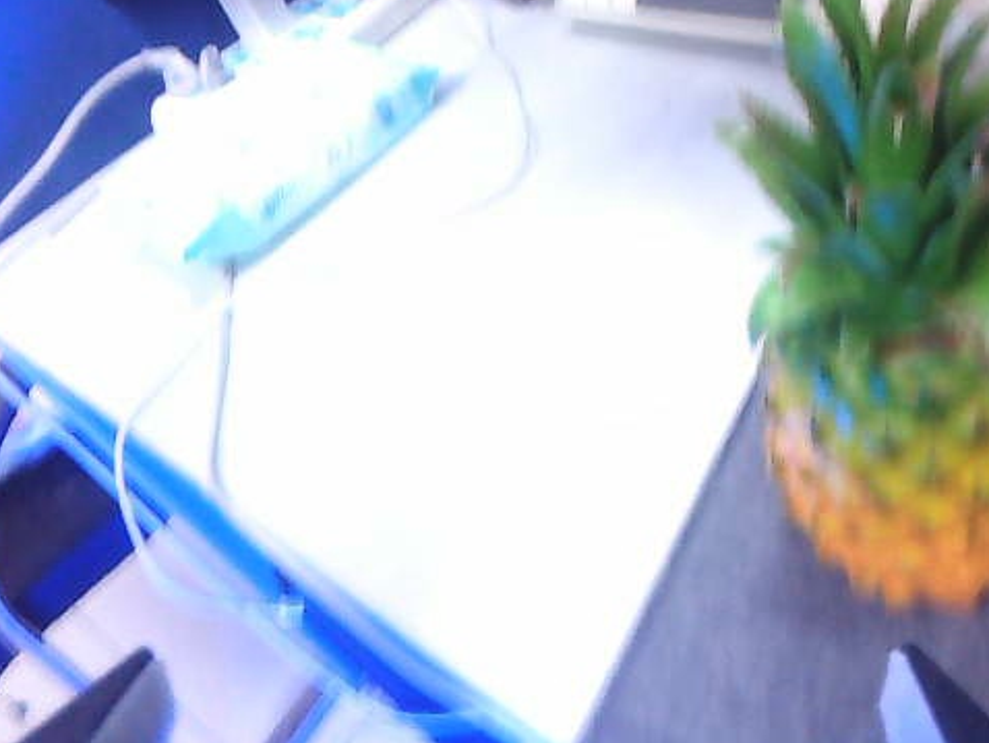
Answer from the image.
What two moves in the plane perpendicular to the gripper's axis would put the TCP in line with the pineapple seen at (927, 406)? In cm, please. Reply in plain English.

Move 9.3 cm to the right and 8.3 cm down.

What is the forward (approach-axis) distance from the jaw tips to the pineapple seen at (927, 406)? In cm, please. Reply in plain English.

The pineapple: 14.9 cm.

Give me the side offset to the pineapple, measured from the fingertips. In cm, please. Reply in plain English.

About 9.3 cm to the right.

